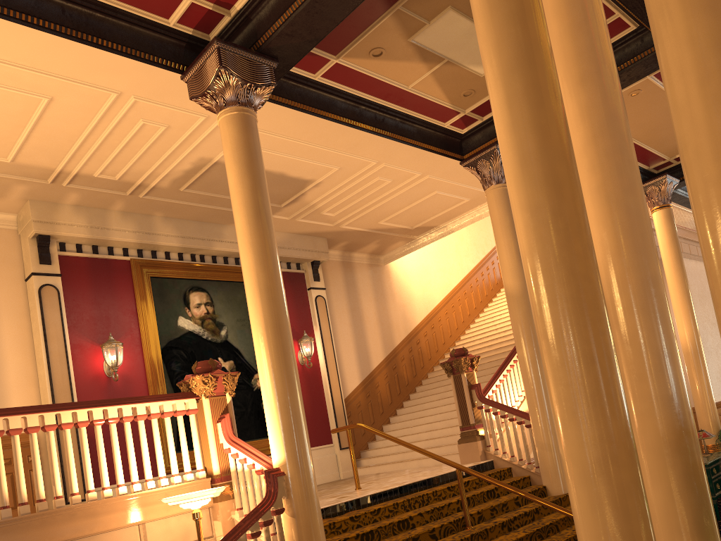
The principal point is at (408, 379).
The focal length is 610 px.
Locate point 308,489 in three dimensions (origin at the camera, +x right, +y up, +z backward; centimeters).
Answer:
(-86, -97, -536)

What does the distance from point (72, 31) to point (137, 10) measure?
0.58 m

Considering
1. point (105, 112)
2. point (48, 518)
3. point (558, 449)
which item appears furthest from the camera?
point (558, 449)

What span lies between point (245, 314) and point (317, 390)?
6.67ft

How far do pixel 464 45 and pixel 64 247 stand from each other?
251 inches

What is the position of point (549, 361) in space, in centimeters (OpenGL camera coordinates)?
(67, 9, -293)

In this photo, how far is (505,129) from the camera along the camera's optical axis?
9.89 feet

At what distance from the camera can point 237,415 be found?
34.6 feet

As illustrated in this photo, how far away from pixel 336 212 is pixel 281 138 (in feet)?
9.82

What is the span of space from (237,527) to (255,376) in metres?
6.27

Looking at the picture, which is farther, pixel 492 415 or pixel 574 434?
pixel 492 415

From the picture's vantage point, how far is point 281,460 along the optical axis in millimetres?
5343

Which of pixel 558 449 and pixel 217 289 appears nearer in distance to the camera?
pixel 558 449

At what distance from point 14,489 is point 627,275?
8.31 metres

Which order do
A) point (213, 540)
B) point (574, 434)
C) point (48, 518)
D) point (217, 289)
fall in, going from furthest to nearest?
1. point (217, 289)
2. point (213, 540)
3. point (48, 518)
4. point (574, 434)

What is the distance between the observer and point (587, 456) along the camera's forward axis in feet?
9.23

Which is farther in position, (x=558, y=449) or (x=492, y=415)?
(x=492, y=415)

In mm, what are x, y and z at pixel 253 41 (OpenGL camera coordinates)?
(-1479, 3128, -5673)

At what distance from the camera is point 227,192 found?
9.42 m

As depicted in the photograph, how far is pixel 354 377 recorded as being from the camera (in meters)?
13.0

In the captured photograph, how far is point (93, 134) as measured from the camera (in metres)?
7.23

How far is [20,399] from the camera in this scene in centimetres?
847

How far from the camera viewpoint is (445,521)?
6.99 metres
